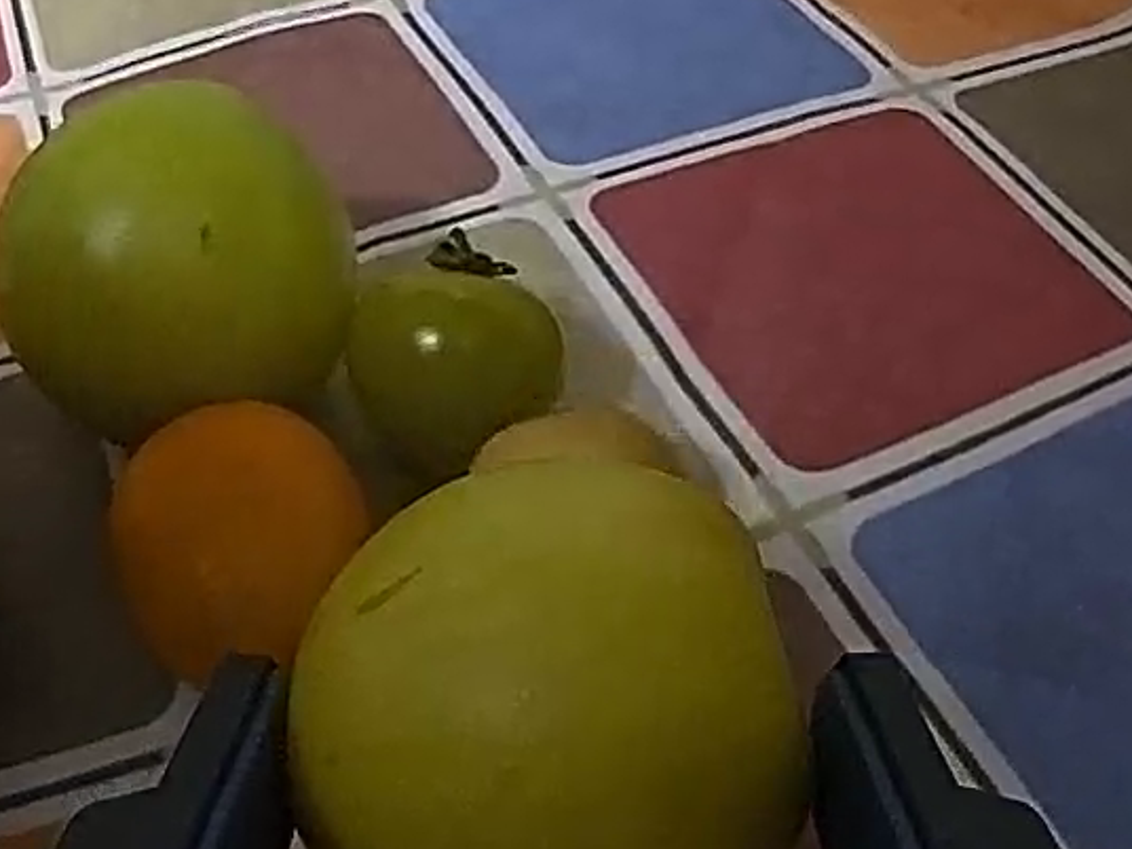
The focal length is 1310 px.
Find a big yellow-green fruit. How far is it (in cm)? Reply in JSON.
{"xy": [541, 693], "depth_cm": 10.0}
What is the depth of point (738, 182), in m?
0.220
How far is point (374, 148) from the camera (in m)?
0.228
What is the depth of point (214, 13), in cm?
26.3
